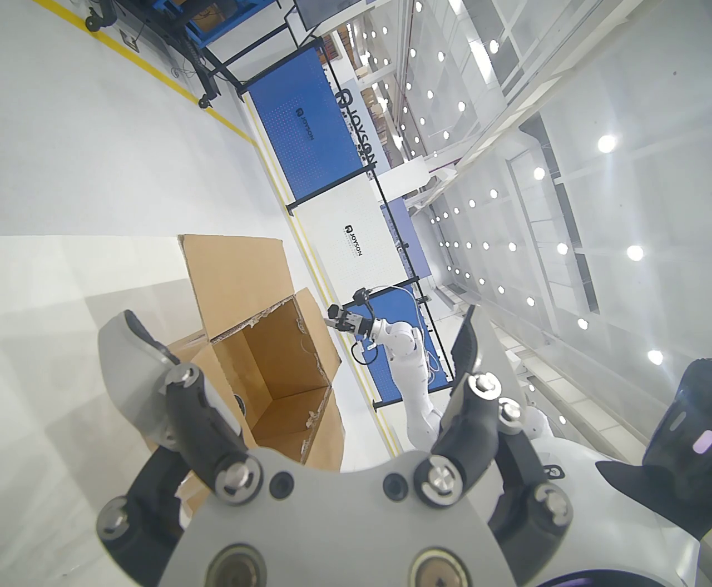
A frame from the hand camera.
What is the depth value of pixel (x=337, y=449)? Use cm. 53
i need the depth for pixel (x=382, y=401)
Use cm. 364
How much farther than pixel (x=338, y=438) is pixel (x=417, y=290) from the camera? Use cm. 264
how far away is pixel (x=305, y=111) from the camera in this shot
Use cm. 290
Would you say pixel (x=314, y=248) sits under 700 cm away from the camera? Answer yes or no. Yes
